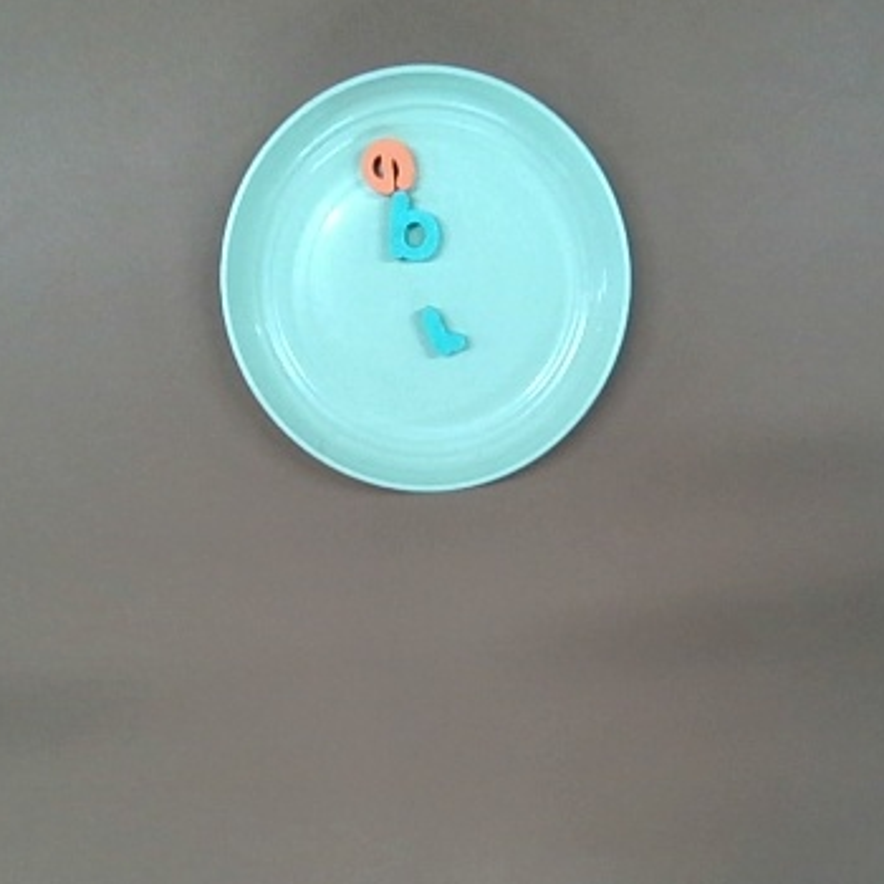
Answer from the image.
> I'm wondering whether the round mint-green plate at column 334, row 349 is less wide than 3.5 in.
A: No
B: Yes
A: No
